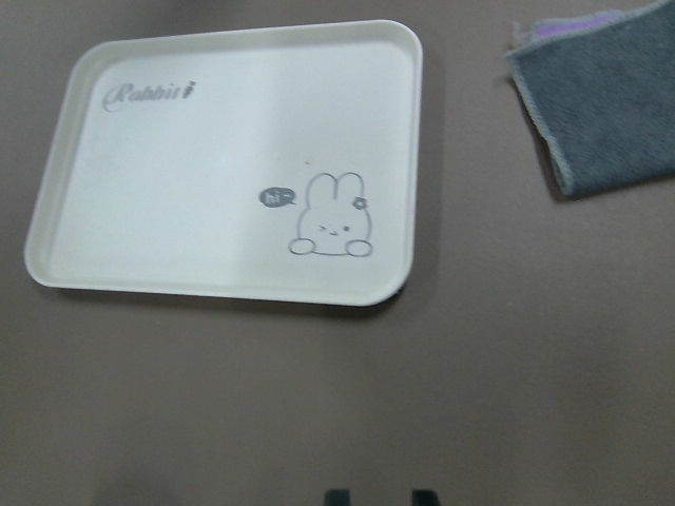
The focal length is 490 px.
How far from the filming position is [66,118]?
16.71 inches

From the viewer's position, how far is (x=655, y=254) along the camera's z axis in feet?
0.97

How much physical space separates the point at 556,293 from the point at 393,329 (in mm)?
103

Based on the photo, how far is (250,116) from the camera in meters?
0.39

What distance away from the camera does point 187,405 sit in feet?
1.10

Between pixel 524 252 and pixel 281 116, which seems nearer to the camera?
pixel 524 252

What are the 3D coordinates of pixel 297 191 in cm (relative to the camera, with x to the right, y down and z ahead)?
(-3.0, -4.5, 36.1)

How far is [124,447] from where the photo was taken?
33.8 centimetres

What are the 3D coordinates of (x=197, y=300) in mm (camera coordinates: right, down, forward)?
(-103, 36, 357)

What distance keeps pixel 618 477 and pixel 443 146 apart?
9.03 inches

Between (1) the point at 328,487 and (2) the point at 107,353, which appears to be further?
(2) the point at 107,353

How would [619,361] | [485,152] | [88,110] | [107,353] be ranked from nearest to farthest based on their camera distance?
[619,361] → [485,152] → [107,353] → [88,110]

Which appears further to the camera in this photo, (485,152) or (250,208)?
(250,208)

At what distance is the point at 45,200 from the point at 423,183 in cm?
30.9

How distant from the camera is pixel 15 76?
46.4 centimetres

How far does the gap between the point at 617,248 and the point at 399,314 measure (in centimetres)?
14.1

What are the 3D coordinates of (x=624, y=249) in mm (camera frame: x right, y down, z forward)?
(177, -1, 301)

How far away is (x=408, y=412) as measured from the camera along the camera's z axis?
303 millimetres

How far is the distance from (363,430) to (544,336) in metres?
0.13

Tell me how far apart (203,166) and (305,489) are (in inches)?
9.75

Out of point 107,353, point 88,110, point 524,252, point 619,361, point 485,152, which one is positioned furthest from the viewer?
point 88,110

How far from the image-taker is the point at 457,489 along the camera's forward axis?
285mm

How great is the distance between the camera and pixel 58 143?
418 mm
